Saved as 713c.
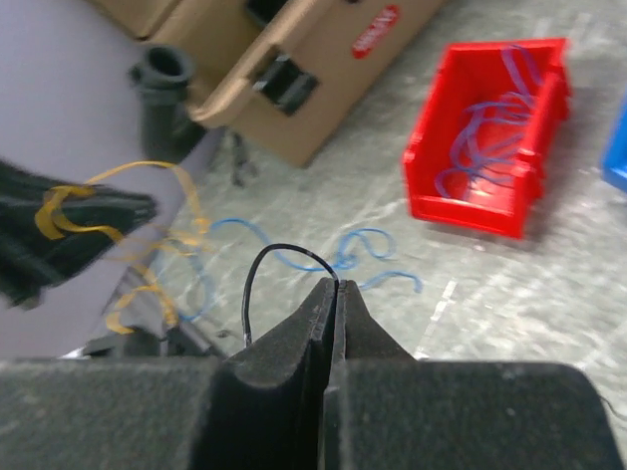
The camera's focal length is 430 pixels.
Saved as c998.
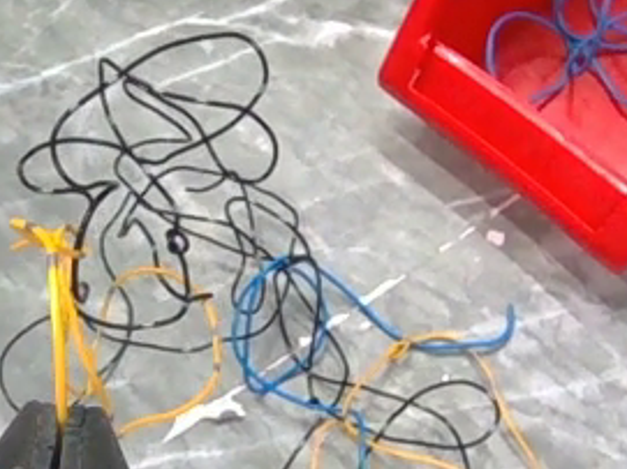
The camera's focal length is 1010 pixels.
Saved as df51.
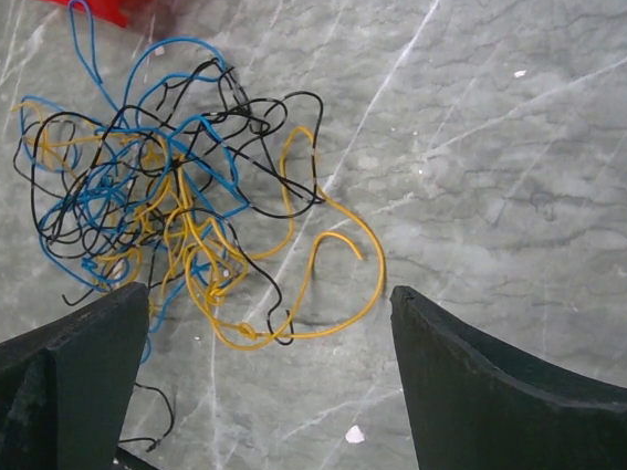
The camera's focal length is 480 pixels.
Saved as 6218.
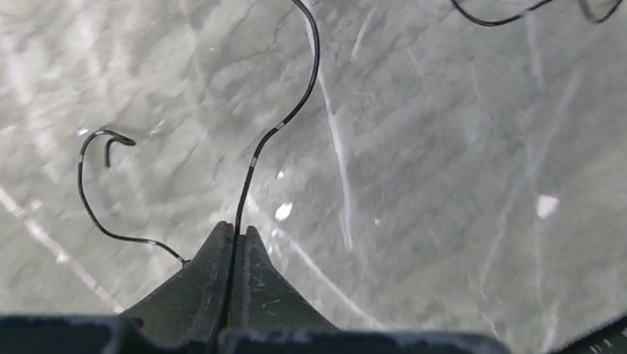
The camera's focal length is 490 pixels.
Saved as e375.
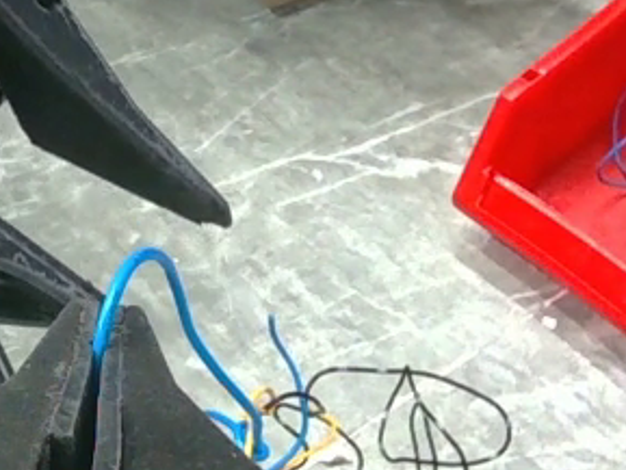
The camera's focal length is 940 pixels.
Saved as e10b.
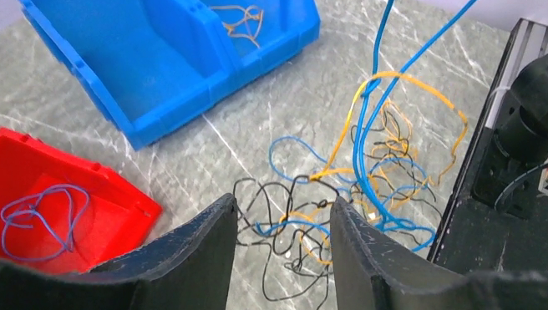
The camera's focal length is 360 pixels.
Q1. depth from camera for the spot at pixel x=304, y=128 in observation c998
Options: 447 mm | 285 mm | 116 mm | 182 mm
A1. 447 mm

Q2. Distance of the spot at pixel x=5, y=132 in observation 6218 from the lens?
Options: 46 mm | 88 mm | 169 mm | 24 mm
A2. 169 mm

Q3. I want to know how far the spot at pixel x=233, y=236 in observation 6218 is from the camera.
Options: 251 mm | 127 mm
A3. 127 mm

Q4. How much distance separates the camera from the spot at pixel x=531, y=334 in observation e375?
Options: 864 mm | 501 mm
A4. 501 mm

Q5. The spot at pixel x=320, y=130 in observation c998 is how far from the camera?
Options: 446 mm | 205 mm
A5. 446 mm

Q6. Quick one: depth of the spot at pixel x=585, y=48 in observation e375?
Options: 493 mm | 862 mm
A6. 493 mm

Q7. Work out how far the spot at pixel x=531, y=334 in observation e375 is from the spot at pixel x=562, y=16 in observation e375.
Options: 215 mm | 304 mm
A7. 215 mm

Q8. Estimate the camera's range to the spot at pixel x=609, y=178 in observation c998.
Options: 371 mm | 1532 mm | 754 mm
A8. 371 mm

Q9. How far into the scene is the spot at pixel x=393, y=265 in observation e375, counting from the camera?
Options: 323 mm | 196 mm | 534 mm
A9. 534 mm

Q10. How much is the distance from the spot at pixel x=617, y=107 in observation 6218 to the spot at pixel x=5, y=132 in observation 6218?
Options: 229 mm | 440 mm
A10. 229 mm

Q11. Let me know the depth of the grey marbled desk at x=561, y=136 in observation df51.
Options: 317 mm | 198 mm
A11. 198 mm

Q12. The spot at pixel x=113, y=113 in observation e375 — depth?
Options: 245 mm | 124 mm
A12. 245 mm

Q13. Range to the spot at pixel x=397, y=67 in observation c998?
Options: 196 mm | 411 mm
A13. 411 mm

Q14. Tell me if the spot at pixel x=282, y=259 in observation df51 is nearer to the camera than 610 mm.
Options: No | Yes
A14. Yes

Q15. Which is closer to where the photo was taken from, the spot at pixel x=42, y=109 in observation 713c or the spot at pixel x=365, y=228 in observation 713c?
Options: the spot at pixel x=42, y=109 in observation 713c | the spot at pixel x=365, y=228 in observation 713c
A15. the spot at pixel x=365, y=228 in observation 713c

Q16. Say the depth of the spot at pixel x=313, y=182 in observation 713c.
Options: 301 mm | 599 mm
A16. 599 mm

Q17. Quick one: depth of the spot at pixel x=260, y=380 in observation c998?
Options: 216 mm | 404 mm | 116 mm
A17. 404 mm

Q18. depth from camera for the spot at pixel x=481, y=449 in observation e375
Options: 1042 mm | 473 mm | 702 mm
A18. 473 mm

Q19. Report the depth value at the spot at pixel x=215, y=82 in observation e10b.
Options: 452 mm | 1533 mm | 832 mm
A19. 452 mm

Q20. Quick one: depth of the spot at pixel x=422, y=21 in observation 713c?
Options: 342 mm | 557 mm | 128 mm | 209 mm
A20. 557 mm

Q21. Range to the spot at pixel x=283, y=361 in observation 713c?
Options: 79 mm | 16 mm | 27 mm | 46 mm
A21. 79 mm

